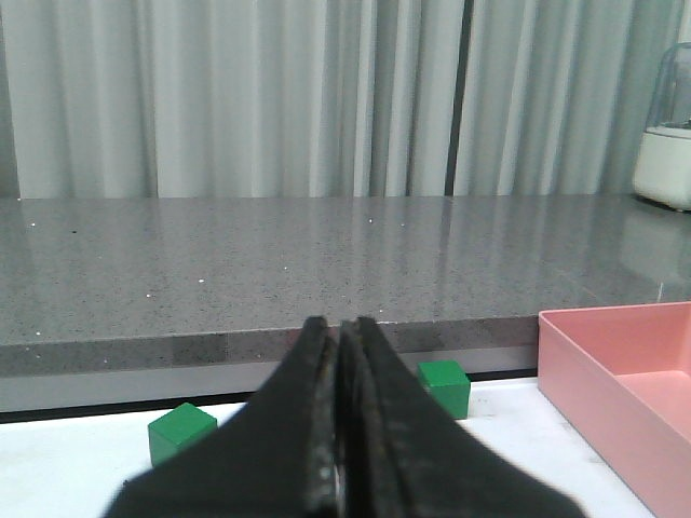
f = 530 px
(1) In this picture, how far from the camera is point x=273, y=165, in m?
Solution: 1.223 meters.
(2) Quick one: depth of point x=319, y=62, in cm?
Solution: 114.0 centimeters.
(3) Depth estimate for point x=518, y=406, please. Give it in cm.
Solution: 64.2 centimeters.
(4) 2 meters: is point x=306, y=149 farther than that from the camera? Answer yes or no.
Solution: No.
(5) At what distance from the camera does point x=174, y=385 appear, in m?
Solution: 0.617 meters.
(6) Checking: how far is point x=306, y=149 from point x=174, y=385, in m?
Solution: 0.716 meters.
